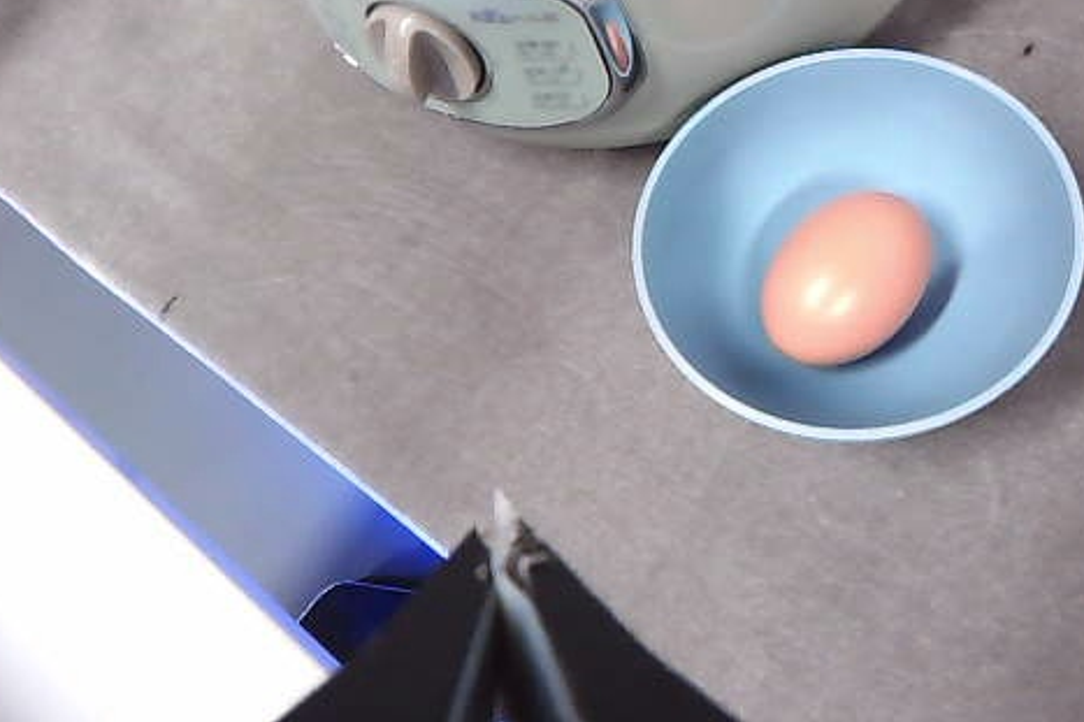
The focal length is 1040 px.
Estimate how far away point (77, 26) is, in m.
0.485
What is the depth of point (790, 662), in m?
0.314
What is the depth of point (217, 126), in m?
0.444
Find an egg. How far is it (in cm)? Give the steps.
Position in the image: (848, 277)
Endpoints: (777, 348), (915, 210)
Size in pixels = √((915 − 777)² + (348 − 210)²) = 195 px
Real size ≈ 5.7 cm
Distance from the camera = focal length × real size ÷ size in pixels = 1040 × 5.7 ÷ 195 = 30.4 cm
